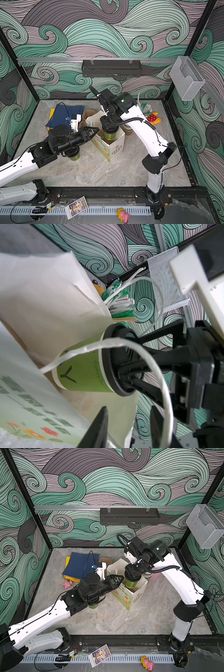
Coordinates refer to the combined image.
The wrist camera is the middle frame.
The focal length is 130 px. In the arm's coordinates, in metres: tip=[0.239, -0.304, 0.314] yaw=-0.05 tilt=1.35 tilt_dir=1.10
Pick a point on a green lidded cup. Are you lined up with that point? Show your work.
Green lidded cup: at (82, 373)
Where the gripper would land, going straight down: (70, 417)
Offset right in the picture ≈ 0.011 m
Offset up in the picture ≈ 0.046 m
Picture right, in the arm's axes = (cos(yaw), sin(yaw)) = (cos(-0.05), sin(-0.05)) = (0.999, -0.050)
Picture up, in the arm's axes = (-sin(yaw), cos(yaw)) = (0.050, 0.999)
Move = offset right × picture right + offset up × picture up = 0.011 × (0.999, -0.050) + 0.046 × (0.050, 0.999) = (0.013, 0.045) m
New position = tip + move = (0.239, -0.304) + (0.013, 0.045) = (0.252, -0.259) m
Distance to move = √(0.013² + 0.045²) = 0.047 m
Lined up (within 0.02 m)? 0.047 ≥ 0.02, so no
